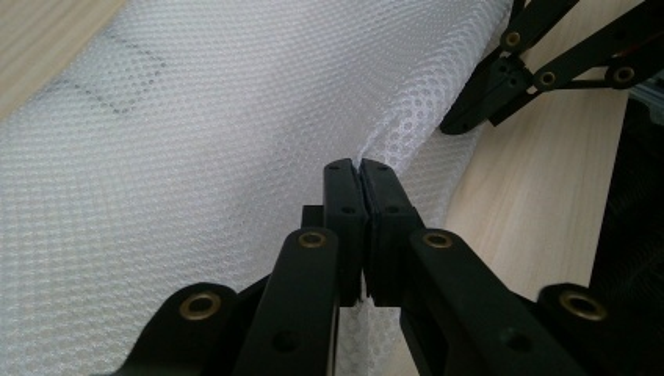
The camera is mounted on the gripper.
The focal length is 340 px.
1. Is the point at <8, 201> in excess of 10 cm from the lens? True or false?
true
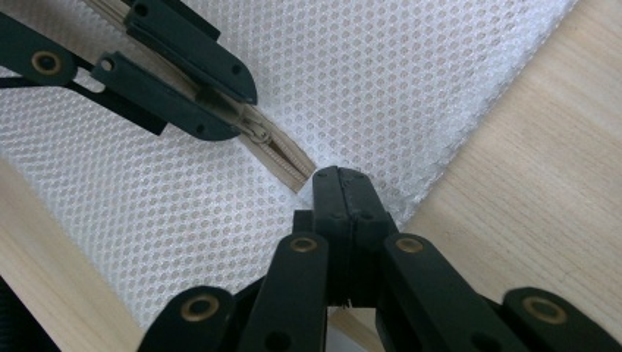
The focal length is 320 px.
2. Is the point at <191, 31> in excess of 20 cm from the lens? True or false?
false
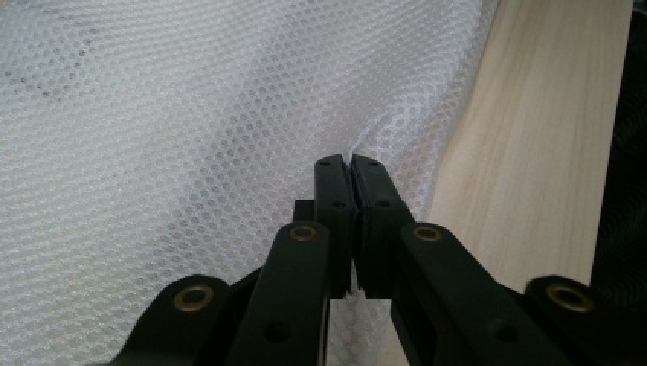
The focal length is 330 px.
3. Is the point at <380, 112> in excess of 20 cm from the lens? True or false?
false
